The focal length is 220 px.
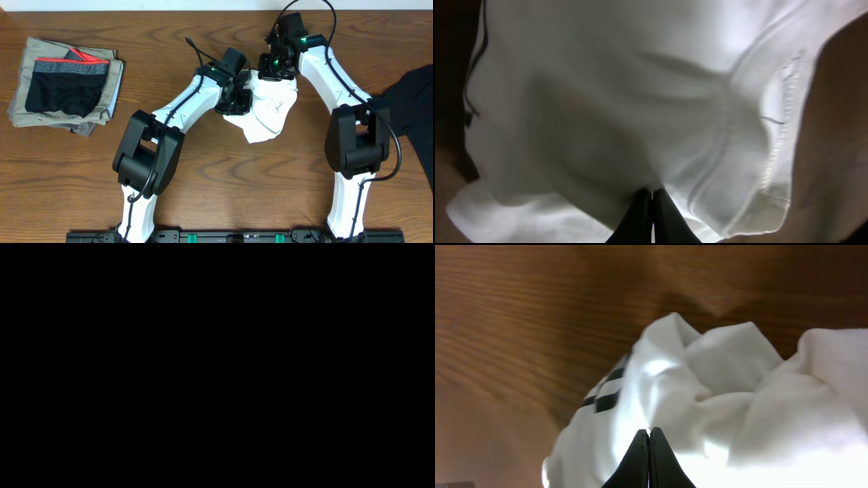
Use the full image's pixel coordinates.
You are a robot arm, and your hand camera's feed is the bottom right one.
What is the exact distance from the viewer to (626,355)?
0.545 feet

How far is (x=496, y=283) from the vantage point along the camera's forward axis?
0.210 metres

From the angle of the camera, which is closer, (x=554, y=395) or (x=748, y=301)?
(x=748, y=301)

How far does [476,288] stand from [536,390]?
0.122 metres

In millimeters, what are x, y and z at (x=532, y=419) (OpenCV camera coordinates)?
(-121, 56, 225)

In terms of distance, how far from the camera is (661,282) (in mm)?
149

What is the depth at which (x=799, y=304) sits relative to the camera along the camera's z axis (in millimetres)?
122

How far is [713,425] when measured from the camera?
115 mm

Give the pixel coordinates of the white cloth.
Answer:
(733, 400)

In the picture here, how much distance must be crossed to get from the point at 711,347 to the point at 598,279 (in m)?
0.099

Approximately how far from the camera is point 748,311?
0.435 ft

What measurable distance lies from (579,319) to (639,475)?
0.489 ft

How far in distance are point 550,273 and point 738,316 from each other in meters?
0.154

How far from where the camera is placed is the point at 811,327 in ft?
0.399

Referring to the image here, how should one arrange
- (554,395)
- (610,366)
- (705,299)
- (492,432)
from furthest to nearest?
(492,432) → (554,395) → (610,366) → (705,299)

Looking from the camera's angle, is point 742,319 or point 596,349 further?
point 596,349

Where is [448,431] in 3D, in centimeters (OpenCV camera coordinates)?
(-27.2, 8.9, 29.4)

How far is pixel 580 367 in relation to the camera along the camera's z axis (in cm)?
18.9
